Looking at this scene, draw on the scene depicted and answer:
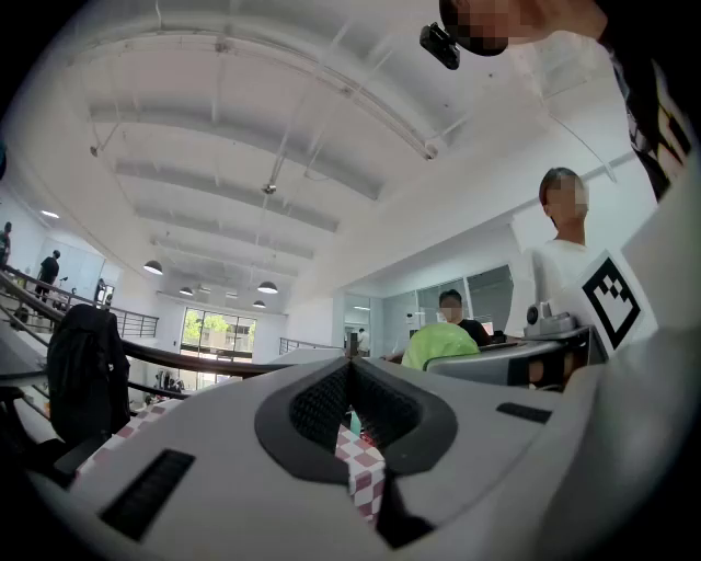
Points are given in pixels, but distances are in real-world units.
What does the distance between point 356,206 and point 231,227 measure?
3.686 m

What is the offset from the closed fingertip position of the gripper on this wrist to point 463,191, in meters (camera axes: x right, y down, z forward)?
(1.339, -1.086, 1.482)

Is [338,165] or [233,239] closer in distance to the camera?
[338,165]

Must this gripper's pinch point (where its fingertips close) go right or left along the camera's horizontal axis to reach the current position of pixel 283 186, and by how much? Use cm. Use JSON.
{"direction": "left", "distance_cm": 139.8}

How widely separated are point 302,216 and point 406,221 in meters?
2.571

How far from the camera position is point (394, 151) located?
2.185 m

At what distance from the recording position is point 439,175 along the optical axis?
6.264 feet

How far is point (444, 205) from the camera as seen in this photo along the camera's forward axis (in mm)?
1810

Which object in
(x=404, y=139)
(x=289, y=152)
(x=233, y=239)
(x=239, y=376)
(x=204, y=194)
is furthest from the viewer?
(x=233, y=239)

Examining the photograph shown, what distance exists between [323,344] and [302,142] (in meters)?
4.464

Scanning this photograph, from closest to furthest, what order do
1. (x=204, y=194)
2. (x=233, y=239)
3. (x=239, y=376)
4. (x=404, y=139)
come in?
(x=239, y=376) < (x=404, y=139) < (x=204, y=194) < (x=233, y=239)

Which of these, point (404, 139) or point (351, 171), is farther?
point (351, 171)

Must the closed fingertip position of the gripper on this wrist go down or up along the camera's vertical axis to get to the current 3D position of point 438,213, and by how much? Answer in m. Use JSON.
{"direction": "up", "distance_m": 0.884}

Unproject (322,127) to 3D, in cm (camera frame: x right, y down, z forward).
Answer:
(-39.4, -218.8, 188.4)

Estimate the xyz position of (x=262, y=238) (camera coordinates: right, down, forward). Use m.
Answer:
(-2.699, -1.241, 4.683)

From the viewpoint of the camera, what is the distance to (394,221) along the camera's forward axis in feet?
8.332

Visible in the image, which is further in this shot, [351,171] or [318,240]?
[318,240]

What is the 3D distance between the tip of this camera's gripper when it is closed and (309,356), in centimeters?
289.9

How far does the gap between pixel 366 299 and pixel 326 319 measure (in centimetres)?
151.7

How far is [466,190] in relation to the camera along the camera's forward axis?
156.5 cm

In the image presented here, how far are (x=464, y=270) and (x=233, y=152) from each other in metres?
5.177

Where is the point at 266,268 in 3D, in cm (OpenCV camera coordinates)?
(-325.3, -37.0, 606.6)

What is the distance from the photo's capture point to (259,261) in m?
5.811

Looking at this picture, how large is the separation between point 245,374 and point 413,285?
13.716 ft

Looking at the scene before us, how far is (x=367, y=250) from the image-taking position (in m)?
3.042

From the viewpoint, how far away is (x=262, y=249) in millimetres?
5041

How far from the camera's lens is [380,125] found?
1805 mm
